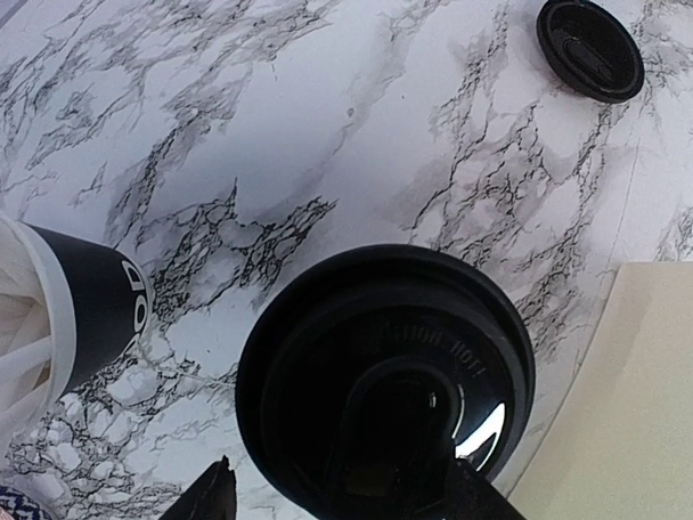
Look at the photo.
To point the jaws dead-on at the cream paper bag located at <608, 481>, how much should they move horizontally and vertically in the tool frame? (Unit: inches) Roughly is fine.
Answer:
It's 6 inches to the right and 3 inches down.
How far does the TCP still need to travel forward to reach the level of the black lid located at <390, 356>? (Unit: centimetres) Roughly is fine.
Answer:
Still 2 centimetres.
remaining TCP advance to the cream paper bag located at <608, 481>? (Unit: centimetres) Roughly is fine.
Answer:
Still 3 centimetres.
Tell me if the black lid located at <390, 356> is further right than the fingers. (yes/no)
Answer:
yes
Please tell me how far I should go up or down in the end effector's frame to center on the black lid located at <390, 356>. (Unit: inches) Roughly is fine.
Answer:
The up/down move of the end effector in its own frame that lines it up with the black lid located at <390, 356> is 1 inch up.
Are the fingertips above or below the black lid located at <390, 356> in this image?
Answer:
The fingertips appear below the black lid located at <390, 356> in the image.
